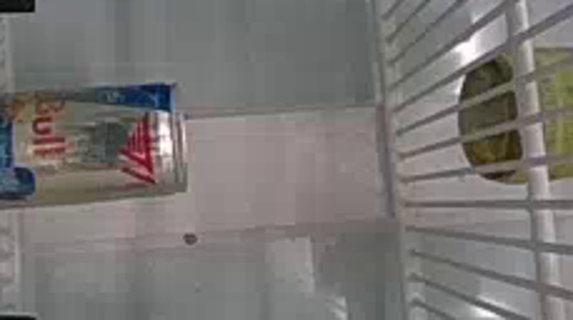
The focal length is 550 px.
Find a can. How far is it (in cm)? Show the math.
Location: (38, 148)
Endpoints: (25, 93), (32, 205)
Apparent span = sqrt((32 - 25)**2 + (205 - 93)**2) = 112 px
Real span ~ 5.0 cm
Distance = focal length * real span / apparent span = 550 * 5.0 / 112 = 24.6 cm
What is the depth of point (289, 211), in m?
0.396
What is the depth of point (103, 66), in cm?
41.1
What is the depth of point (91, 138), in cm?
23.0
